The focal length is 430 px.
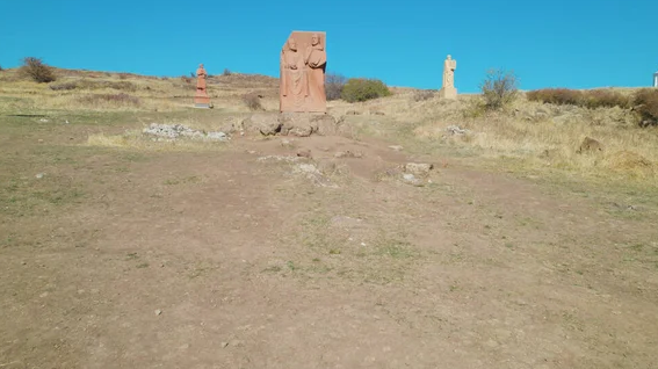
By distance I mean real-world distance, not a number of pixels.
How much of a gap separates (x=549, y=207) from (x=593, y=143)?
216 inches

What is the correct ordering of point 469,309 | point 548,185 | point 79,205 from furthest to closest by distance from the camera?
point 548,185 → point 79,205 → point 469,309

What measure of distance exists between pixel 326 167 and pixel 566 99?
65.8 ft

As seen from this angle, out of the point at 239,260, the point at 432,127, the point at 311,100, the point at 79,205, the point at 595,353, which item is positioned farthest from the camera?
the point at 432,127

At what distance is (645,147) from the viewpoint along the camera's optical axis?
38.6ft

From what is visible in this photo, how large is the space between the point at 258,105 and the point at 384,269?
23214 mm

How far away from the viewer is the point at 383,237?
16.4 feet

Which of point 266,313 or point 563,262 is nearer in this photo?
point 266,313

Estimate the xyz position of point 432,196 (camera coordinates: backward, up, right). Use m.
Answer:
(-7.04, -0.20, 1.70)

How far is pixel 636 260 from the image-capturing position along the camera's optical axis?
179 inches

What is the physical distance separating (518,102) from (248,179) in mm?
18640

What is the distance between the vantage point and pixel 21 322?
2.91 metres

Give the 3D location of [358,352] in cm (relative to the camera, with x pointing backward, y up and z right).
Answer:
(-274, -107, 19)

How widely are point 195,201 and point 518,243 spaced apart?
14.0 ft

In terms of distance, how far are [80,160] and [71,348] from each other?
642 centimetres

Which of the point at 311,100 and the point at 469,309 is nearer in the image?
the point at 469,309

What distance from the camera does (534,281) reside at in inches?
156

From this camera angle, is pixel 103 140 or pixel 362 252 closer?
pixel 362 252

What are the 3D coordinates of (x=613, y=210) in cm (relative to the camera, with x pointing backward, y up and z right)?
(-640, -39, 427)

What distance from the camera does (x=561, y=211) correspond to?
250 inches

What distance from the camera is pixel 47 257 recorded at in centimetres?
398

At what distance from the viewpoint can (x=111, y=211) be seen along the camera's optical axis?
5438 mm

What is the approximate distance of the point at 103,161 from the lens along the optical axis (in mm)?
8201
